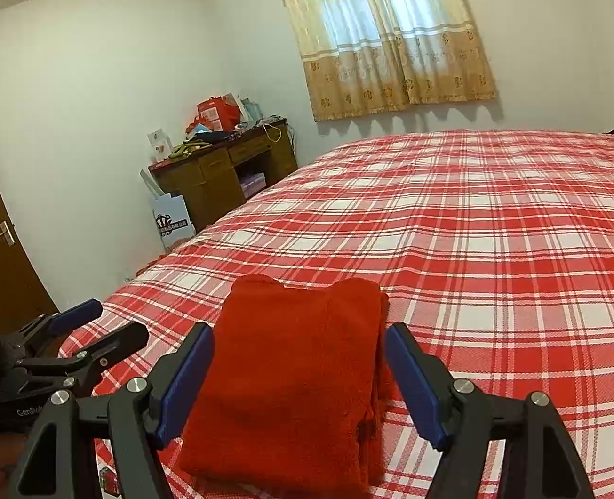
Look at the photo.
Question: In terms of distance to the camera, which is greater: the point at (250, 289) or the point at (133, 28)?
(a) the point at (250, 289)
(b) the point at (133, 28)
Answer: (b)

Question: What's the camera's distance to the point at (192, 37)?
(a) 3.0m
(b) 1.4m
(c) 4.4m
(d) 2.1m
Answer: (d)

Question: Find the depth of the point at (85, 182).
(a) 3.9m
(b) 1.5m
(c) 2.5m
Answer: (b)

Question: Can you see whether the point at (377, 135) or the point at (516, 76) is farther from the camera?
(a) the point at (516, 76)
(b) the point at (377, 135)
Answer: (b)

